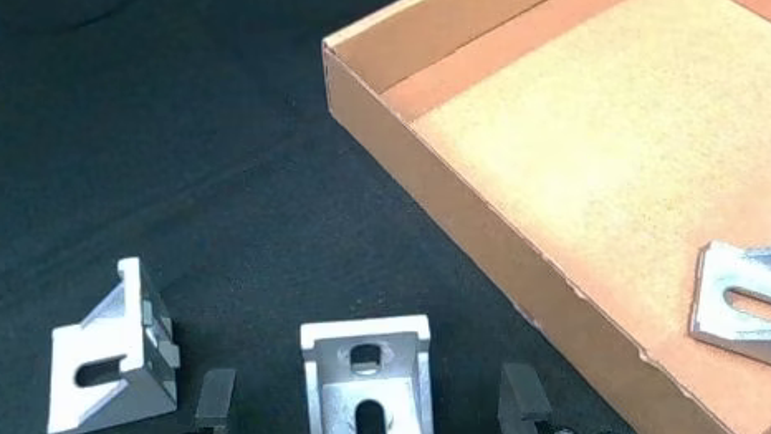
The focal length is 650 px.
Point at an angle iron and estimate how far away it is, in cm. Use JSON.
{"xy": [368, 433], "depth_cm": 19.2}
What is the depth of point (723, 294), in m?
0.214
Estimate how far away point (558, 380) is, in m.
0.205
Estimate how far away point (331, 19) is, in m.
0.321
